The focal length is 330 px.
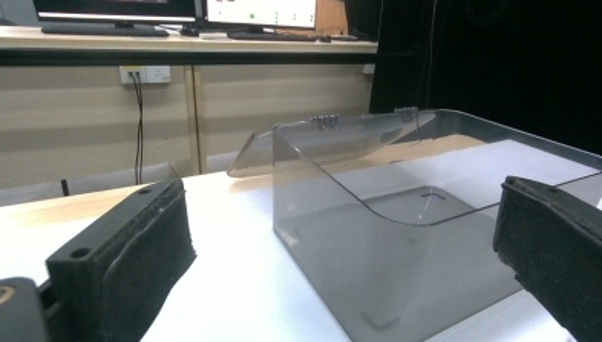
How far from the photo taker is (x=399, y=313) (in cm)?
19.0

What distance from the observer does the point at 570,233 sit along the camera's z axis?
7.1 cm

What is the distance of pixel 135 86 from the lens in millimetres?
1235

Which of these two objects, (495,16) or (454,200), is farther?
(495,16)

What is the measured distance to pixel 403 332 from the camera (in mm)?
199

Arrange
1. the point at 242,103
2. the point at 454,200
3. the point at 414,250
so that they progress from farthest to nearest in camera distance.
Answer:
1. the point at 242,103
2. the point at 454,200
3. the point at 414,250

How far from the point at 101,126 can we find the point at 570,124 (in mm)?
1647

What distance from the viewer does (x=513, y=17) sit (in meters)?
1.183

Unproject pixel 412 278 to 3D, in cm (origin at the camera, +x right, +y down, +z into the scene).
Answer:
(6.1, 5.8, 17.8)

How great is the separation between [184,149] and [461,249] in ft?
4.578

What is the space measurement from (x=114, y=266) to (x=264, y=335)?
0.174 m

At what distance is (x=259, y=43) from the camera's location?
141.9 cm

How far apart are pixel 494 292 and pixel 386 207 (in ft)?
0.478

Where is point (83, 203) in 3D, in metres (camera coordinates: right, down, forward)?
(-0.243, 0.036, 0.375)

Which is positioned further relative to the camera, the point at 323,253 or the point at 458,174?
the point at 458,174

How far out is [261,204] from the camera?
13.82 inches

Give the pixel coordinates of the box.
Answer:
(434,217)

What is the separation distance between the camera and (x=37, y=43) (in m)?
1.003
